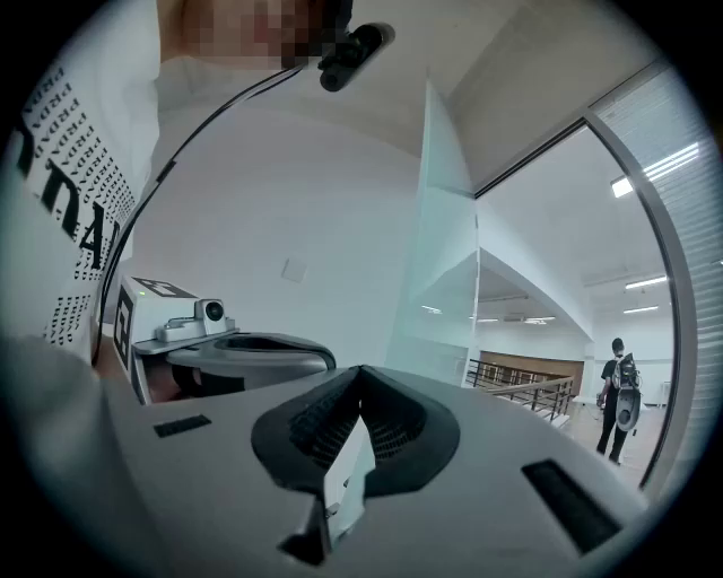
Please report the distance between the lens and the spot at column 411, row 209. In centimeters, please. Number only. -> 127.1
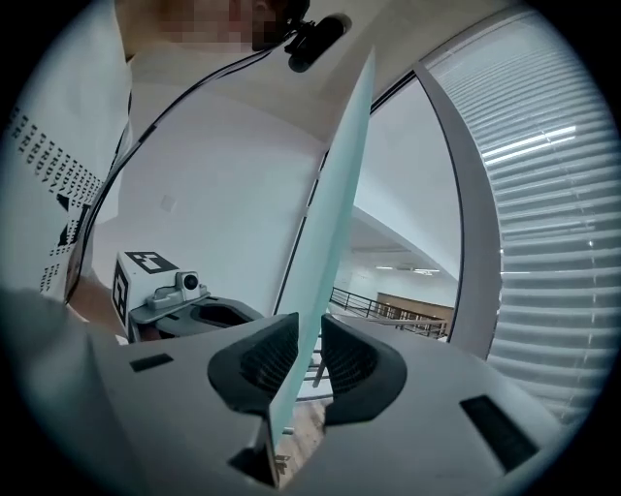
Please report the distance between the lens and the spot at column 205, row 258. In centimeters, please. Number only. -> 79.1
